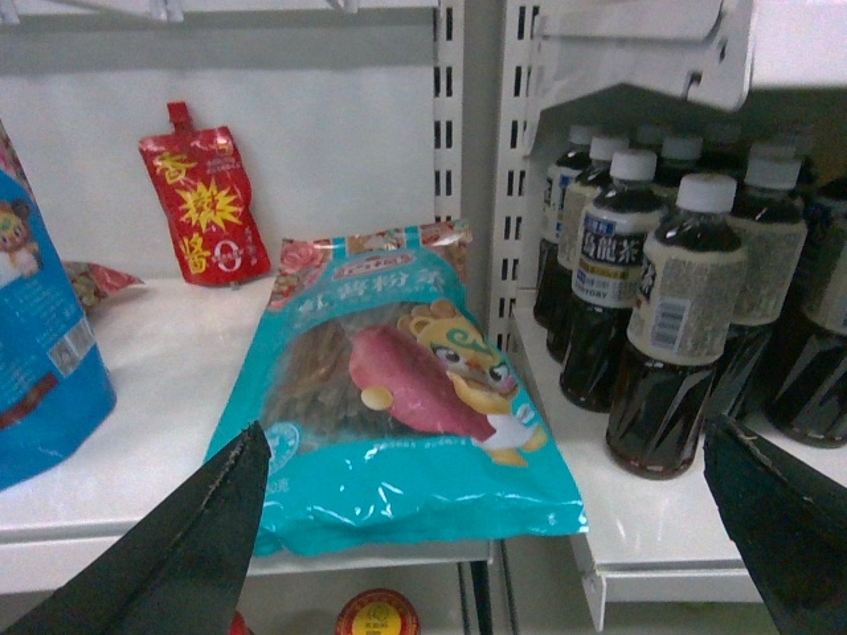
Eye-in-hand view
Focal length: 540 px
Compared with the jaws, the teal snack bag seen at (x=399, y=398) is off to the left.
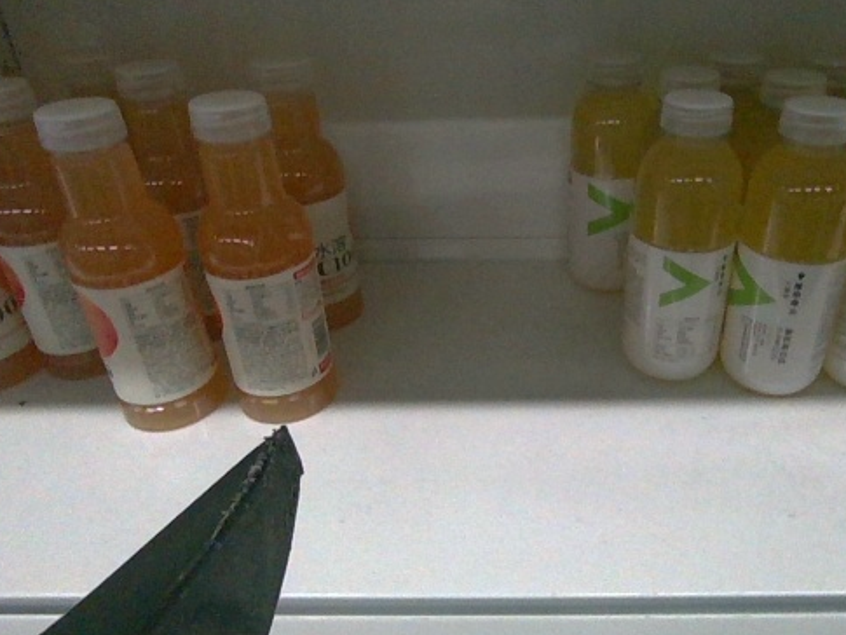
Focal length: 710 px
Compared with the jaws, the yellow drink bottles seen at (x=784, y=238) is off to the right.
